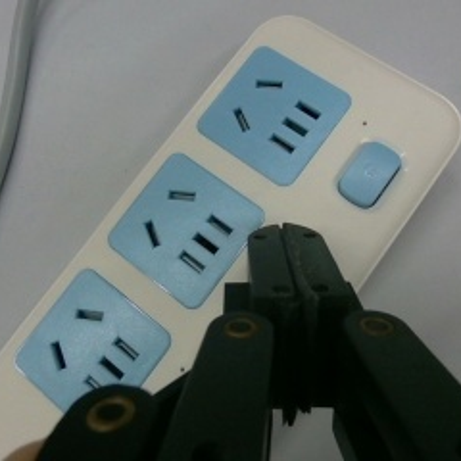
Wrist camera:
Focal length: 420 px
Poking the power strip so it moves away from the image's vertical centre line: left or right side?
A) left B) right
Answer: A
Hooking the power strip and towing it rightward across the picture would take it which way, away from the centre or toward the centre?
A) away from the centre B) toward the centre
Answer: A
